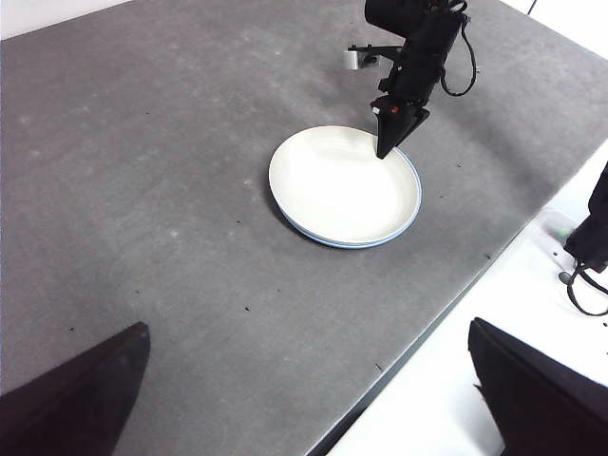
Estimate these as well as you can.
Ranking pixel [484, 277] and pixel [282, 83] by depth, the farther comes out as pixel [282, 83].
The camera's distance to pixel [229, 161] is greater than its distance to pixel [136, 261] by 10.7 cm.
The segment joining pixel [484, 277] and pixel [181, 153] has a length of 44.2 cm.
The distance from the camera to pixel [181, 153] is 61.1 cm.
The distance from the camera to pixel [471, 179] comes out to 65.1 cm.
The picture puts pixel [287, 101] at a depth of 70.5 cm.
A string stretched from pixel [229, 161] to pixel [136, 261] would measure 19.3 cm.
